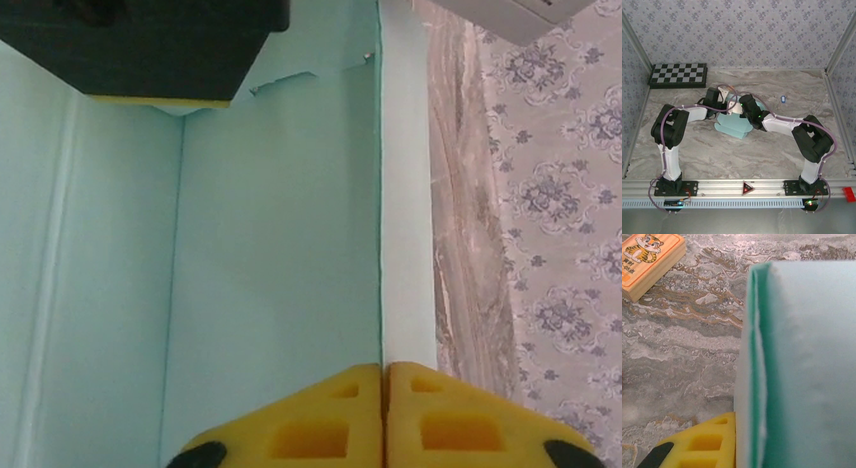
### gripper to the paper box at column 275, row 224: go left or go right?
Left

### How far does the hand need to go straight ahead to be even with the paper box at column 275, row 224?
Around 7.0 cm

